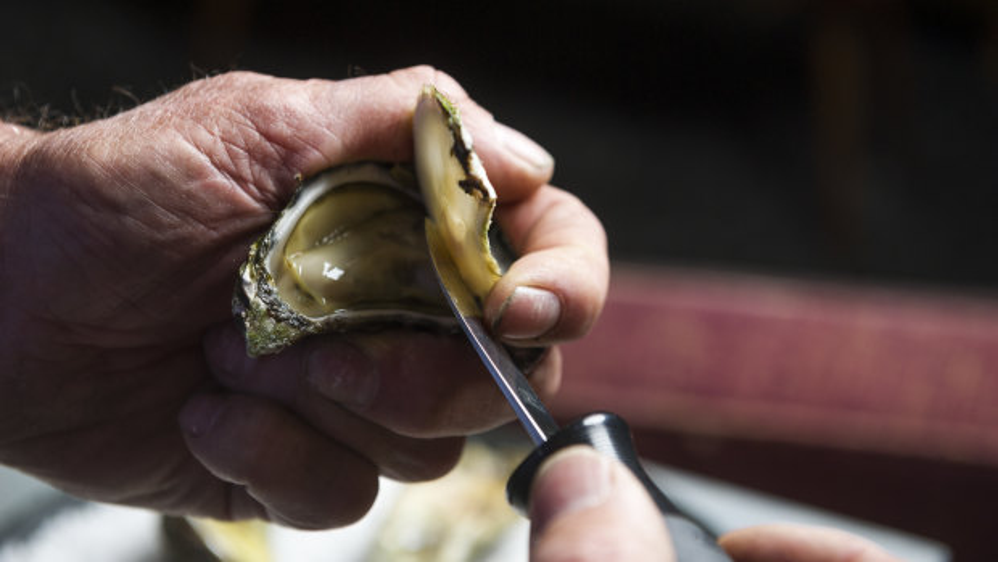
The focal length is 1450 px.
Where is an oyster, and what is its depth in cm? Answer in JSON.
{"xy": [372, 240], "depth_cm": 28.6}
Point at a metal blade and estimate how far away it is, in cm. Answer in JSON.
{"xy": [490, 345], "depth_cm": 25.7}
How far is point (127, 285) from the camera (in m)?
0.288
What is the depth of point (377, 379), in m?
0.296
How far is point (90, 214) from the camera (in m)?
0.279
